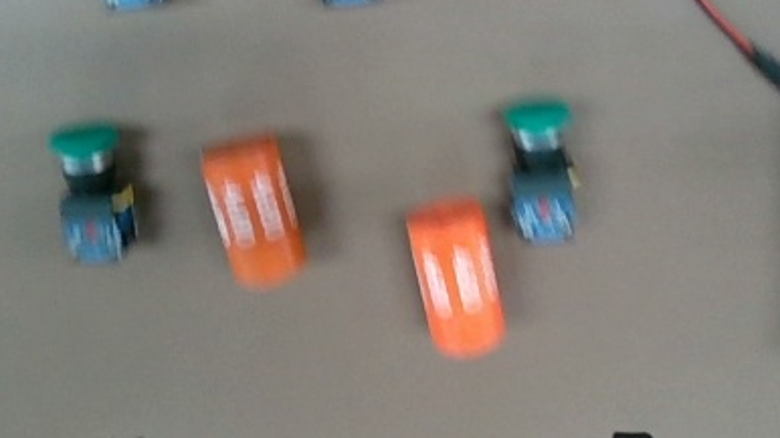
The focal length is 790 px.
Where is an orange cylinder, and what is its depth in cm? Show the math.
Pixel: (247, 184)
Endpoints: (235, 142), (274, 286)
Apparent size = √((274 − 235)² + (286 − 142)²) = 149 px
True size ≈ 8.8 cm
Distance = focal length × true size / apparent size = 790 × 8.8 / 149 = 46.7 cm
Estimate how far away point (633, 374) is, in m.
0.51
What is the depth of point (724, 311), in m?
0.50
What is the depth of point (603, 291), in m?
0.50
